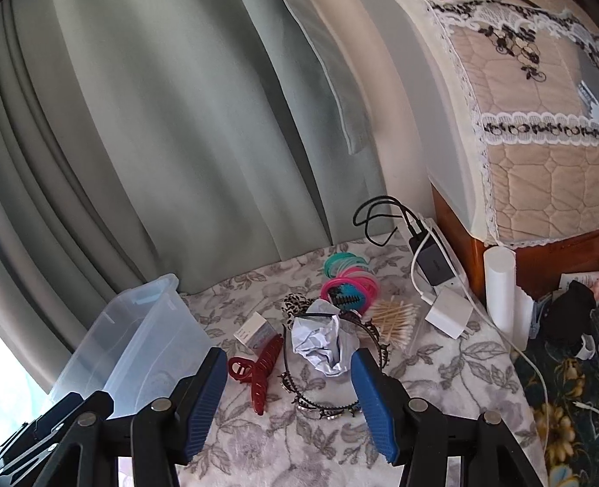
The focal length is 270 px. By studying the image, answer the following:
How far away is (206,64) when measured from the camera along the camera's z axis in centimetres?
32.3

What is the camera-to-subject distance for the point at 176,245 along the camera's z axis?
0.54m

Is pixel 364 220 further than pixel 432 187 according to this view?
Yes

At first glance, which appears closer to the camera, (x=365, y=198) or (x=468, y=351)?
(x=468, y=351)

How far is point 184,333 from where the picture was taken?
34.0 cm

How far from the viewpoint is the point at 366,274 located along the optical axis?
0.34m

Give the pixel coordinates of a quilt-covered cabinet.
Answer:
[543, 149]

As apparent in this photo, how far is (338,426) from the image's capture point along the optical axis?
0.23 m

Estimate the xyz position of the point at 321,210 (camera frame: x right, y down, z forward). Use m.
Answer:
(0.040, -0.060, 0.481)

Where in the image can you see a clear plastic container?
[143,323]

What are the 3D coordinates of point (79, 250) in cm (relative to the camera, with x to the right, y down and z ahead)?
(-49.3, -0.4, 45.2)

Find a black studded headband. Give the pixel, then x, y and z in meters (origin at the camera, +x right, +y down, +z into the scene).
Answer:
(324,407), at (0.029, 0.178, 0.252)

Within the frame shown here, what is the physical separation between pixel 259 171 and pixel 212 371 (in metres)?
0.38

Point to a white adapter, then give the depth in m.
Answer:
(452,312), 0.268 m

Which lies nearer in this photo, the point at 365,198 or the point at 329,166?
the point at 329,166

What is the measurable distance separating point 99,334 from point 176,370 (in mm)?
189

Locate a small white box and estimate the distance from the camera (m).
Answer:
(254, 329), 0.329 m

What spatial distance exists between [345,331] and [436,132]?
276 mm

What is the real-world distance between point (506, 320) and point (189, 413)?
337 millimetres

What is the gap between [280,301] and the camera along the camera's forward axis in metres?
0.47

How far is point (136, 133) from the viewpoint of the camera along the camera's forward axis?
0.39 meters

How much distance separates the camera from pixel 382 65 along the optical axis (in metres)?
0.36
